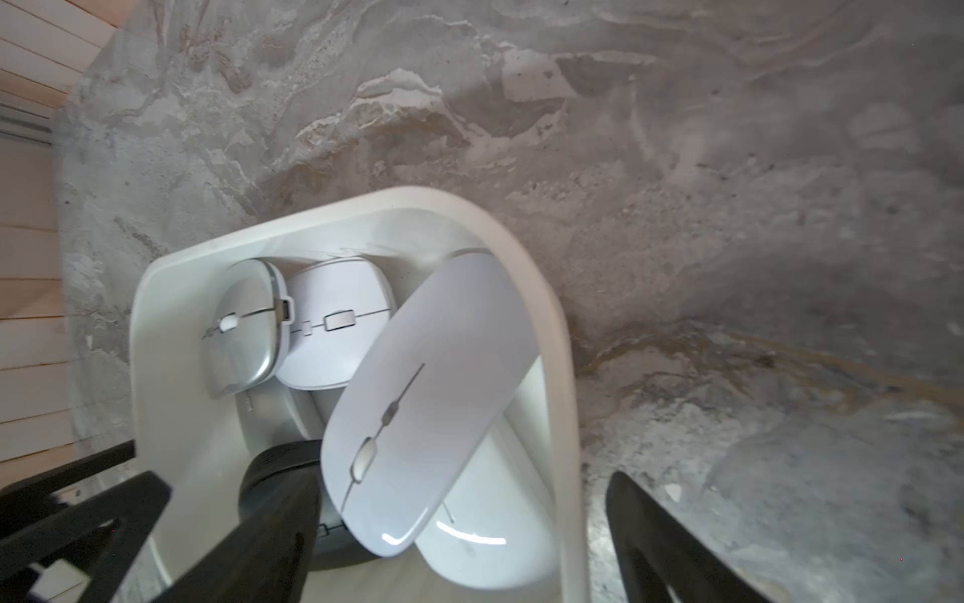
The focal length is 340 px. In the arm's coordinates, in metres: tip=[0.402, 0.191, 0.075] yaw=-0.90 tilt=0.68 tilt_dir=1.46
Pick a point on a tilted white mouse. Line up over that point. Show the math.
Tilted white mouse: pixel (433, 397)
Spot straight below the gripper: (533, 420)
Gap right in the image ≈ -0.020 m
Gap up in the image ≈ 0.018 m
Image right, in the arm's axes = (cos(yaw), sin(yaw)) = (cos(-0.90), sin(-0.90)) = (0.622, -0.783)
Image up, in the arm's axes = (-sin(yaw), cos(yaw)) = (0.783, 0.622)
Move = gap right * image right + gap up * image up = -0.020 * (0.622, -0.783) + 0.018 * (0.783, 0.622) = (0.002, 0.027) m
Target = tip + move = (0.402, 0.191) + (0.002, 0.027) = (0.404, 0.218) m
Length of the move = sqrt(0.002^2 + 0.027^2) = 0.027 m
Lined up to begin with (within 0.02 m)? 0.027 >= 0.02, so no
